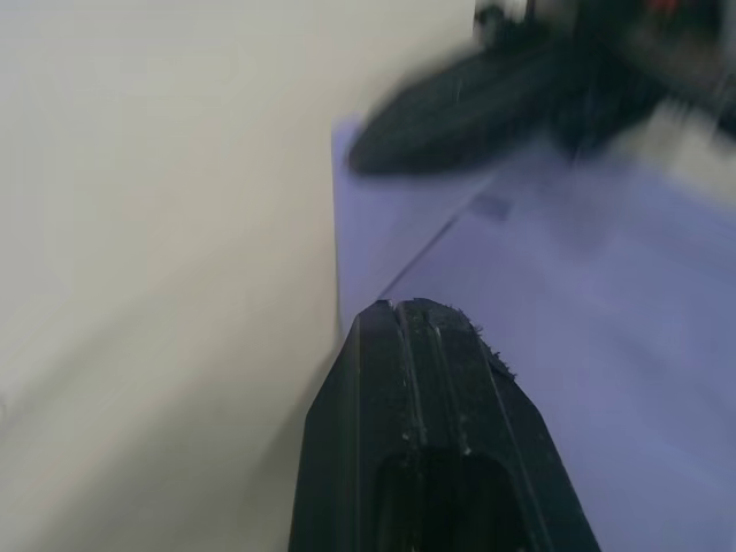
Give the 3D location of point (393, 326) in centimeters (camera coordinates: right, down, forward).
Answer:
(0.4, 0.8, 7.2)

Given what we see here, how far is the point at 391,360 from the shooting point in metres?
0.065

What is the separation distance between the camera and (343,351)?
7.2 centimetres

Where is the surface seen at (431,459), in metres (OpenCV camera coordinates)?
(0.008, 0.022, 0.055)

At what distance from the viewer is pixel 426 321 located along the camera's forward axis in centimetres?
7.4

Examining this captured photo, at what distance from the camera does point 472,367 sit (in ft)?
0.216

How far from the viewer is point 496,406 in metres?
0.061

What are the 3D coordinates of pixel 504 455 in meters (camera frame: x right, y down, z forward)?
(0.017, 0.022, 0.056)

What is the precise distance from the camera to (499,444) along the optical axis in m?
0.057

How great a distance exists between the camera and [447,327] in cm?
7.3

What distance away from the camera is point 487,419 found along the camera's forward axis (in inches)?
2.32

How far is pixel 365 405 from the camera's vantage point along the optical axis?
0.194 ft
